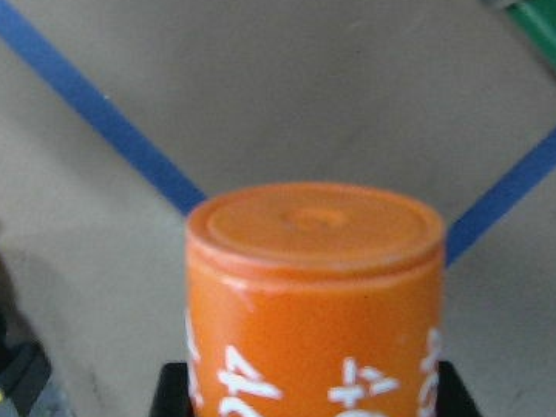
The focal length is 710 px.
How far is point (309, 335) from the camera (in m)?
0.117
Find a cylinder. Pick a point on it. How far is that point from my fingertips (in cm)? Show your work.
Where the fingertips would meet: pixel (312, 396), depth ≈ 16.0 cm
Cylinder: pixel (317, 277), depth ≈ 11.5 cm
Forward = object depth - fingertip depth = 11.5 - 16.0 = -4.5 cm
Right of the fingertips ≈ -0.3 cm
Down from the fingertips ≈ -3.6 cm
Straight-line distance = √(forward² + right² + down²) = √((-4.5)² + (-0.3)² + (-3.6)²) = 5.8 cm
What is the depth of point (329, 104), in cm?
23.3
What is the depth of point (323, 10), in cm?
22.8
